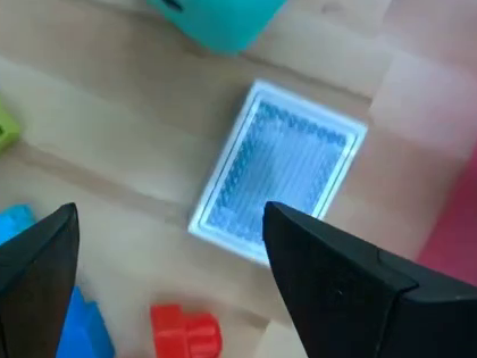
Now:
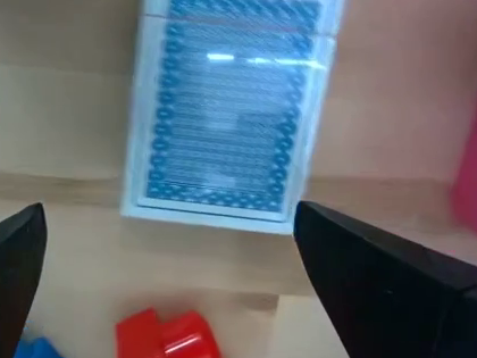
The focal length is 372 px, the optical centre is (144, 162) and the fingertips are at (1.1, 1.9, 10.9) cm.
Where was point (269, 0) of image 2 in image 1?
[318, 127]
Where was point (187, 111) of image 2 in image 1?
[249, 177]
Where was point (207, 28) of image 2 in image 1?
[276, 132]
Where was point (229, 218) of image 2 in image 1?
[254, 253]
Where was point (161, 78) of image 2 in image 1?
[239, 153]
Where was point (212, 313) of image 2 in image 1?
[221, 319]
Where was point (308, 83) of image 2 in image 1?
[329, 182]
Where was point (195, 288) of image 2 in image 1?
[214, 297]
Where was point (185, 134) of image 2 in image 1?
[243, 190]
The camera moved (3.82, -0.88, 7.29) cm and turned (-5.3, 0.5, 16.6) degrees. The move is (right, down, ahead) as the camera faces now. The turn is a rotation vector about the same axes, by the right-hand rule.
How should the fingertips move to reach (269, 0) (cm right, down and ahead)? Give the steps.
Same point in image 1: (318, 127)
Lens distortion: small
With the camera's turn undone = (318, 127) rotated by (5.3, -0.5, -16.6) degrees = (295, 44)
Shift in y = 44 − 0 = 44 px
Pixels from centre = 44 − 162 = -118 px
Depth = (focal length × move down − pixels from centre × move ahead) / shift = (372 × (-0.88) − (-118) × 7.29) / 44 = (-327.36 − (-860.22)) / 44 = 532.86 / 44 = 12.1 cm
Right of the camera = (x − centre x) × depth / focal length = (269 − 144) × 12.1 / 372 = 4.1 cm
Down from the camera = (y − centre y) × depth / focal length = (0 − 162) × 12.1 / 372 = -5.3 cm
From the fingertips = (right, down, depth) − fingertips = (4.1, -5.3, 12.1) − (1.1, 1.9, 10.9) = (3.0, -7.2, 1.2) cm
Between the fingers? no
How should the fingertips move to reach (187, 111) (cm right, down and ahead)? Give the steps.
Same point in image 1: (249, 177)
Lens distortion: small
With the camera's turn undone = (249, 177) rotated by (5.3, -0.5, -16.6) degrees = (241, 113)
Shift in x = 241 − 187 = 54 px
Pixels from centre = 241 − 144 = 97 px
Depth = (focal length × move right − pixels from centre × move ahead) / shift = (372 × 3.82 − 97 × 7.29) / 54 = (1421.04 − 707.13) / 54 = 713.91 / 54 = 13.2 cm
Right of the camera = (x − centre x) × depth / focal length = (187 − 144) × 13.2 / 372 = 1.5 cm
Down from the camera = (y − centre y) × depth / focal length = (111 − 162) × 13.2 / 372 = -1.8 cm
From the fingertips = (right, down, depth) − fingertips = (1.5, -1.8, 13.2) − (1.1, 1.9, 10.9) = (0.4, -3.7, 2.3) cm
Between the fingers? no
